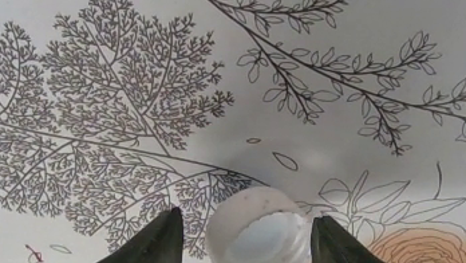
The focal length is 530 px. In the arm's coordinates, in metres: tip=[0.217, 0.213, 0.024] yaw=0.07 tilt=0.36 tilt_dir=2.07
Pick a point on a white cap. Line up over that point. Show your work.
White cap: at (259, 239)
Going straight down, the gripper lands at: (245, 224)
Gap right in the image ≈ 0.005 m
Gap up in the image ≈ -0.003 m
Image right, in the arm's axes = (cos(yaw), sin(yaw)) = (cos(0.07), sin(0.07)) = (0.998, 0.070)
Image up, in the arm's axes = (-sin(yaw), cos(yaw)) = (-0.070, 0.998)
Move = gap right × image right + gap up × image up = 0.005 × (0.998, 0.070) + (-0.003) × (-0.070, 0.998) = (0.005, -0.003) m
Goal = tip + move = (0.217, 0.213) + (0.005, -0.003) = (0.222, 0.210) m
Length of the move = √(0.005² + (-0.003)²) = 0.006 m
Lined up already (within 0.02 m)? 0.006 < 0.02, so yes
